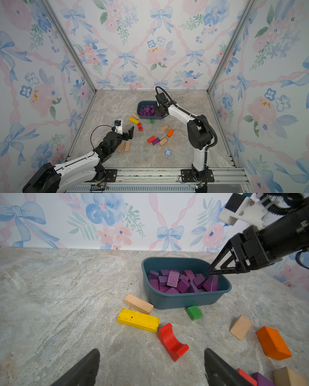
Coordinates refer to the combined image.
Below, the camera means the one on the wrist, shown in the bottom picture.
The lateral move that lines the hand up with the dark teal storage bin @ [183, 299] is 0.075 m to the right.
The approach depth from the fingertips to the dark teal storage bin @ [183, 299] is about 0.160 m.
